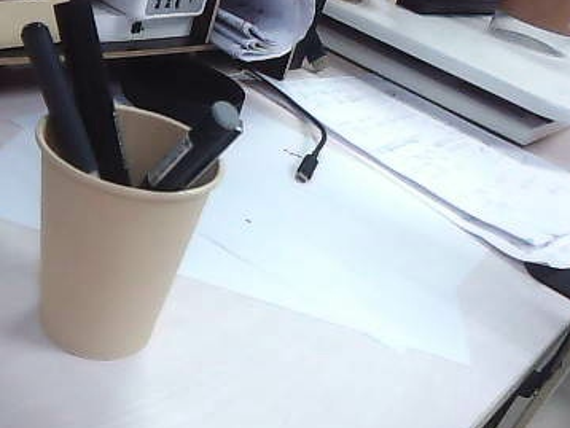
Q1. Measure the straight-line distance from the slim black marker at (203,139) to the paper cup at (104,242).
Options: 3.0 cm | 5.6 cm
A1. 5.6 cm

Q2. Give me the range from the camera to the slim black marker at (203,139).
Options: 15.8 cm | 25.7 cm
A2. 25.7 cm

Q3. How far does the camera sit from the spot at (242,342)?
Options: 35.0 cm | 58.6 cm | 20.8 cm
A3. 35.0 cm

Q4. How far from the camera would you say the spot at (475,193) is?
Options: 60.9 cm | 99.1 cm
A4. 60.9 cm

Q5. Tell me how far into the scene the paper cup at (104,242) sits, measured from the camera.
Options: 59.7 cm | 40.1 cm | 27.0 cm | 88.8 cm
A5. 27.0 cm

